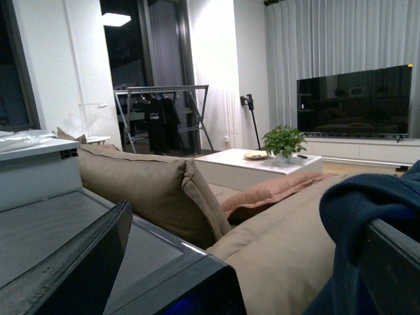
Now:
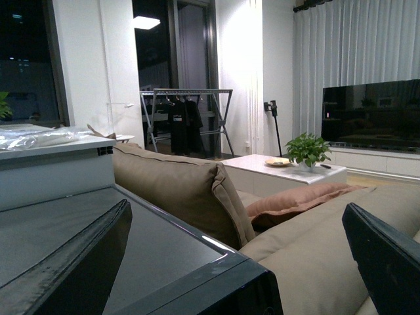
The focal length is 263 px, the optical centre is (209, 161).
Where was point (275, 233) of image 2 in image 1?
[249, 225]
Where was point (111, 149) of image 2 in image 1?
[75, 152]
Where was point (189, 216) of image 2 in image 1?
[162, 214]
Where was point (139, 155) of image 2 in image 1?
[109, 156]
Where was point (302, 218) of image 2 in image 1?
[275, 209]
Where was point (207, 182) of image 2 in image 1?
[176, 179]
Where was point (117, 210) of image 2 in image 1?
on the gripper
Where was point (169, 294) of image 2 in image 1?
[123, 299]
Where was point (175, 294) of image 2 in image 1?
[129, 298]
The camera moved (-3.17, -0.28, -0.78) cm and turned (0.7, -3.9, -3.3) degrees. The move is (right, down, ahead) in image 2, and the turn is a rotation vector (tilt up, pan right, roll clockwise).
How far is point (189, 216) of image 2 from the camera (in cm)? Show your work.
In image 1: (162, 214)
Lens distortion: small
With the camera's turn undone = (162, 214) rotated by (-0.7, 3.9, 3.3) degrees = (177, 215)
Parallax in x = 177 - 189 = -12 px
Pixels from centre = 177 - 209 = -32 px
Depth = (focal length × move right - pixels from centre × move ahead) / parallax = (263 × (-3.17) - (-32) × (-0.78)) / (-12) = (-833.71 - 24.96) / (-12) = -858.67 / (-12) = 71.6 cm
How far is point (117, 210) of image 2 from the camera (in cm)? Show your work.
In image 1: it moves with the camera, so can't triangulate
Depth ≈ 8.9 cm
